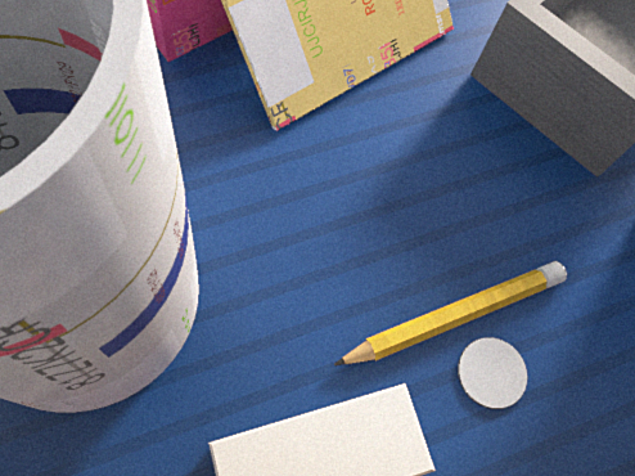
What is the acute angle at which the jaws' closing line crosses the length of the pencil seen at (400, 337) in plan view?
23°
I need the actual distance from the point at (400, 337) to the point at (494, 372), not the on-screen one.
3 cm
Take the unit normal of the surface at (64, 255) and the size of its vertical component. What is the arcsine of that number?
0°
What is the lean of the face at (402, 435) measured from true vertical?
90°
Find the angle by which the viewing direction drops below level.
67°
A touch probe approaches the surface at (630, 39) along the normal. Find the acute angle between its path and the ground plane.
90°
